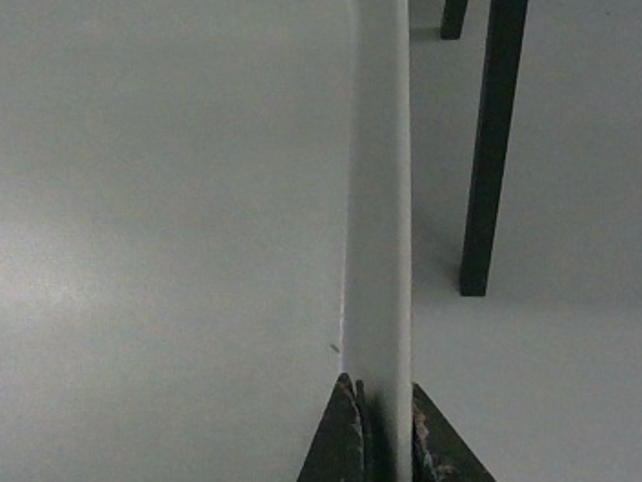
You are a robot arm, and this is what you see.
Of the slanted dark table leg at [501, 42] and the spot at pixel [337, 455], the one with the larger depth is the slanted dark table leg at [501, 42].
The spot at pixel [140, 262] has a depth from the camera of 0.116m.
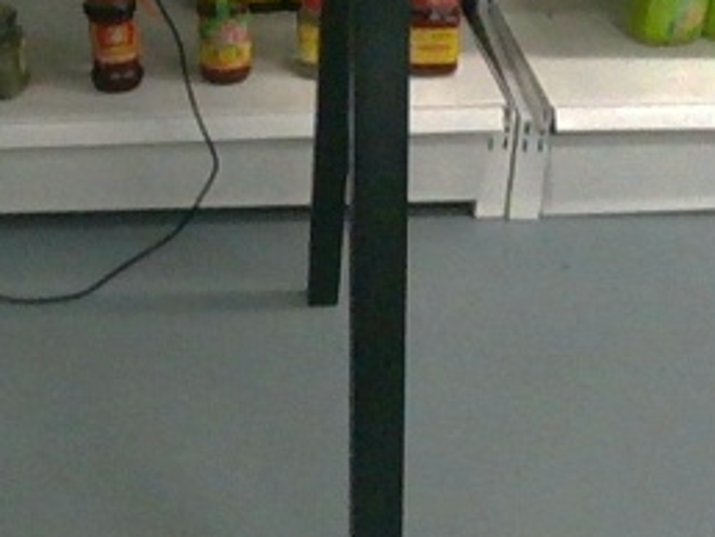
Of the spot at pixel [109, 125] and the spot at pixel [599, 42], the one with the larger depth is the spot at pixel [599, 42].
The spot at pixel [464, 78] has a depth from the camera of 1.447m.
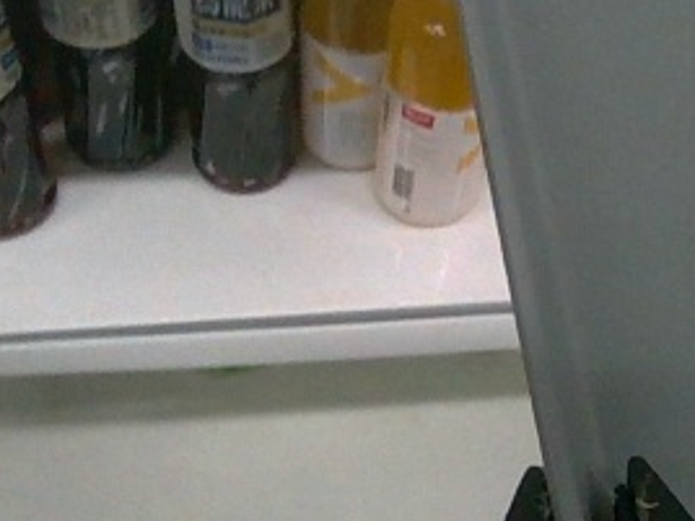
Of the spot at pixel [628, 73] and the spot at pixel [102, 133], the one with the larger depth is the spot at pixel [102, 133].
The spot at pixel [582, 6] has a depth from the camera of 0.135m.
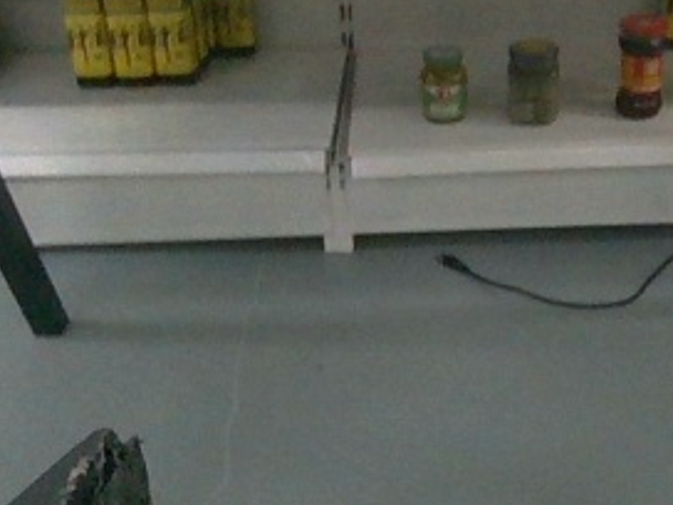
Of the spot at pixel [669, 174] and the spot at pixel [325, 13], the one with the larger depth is the spot at pixel [325, 13].
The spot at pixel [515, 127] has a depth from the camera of 1.405m.
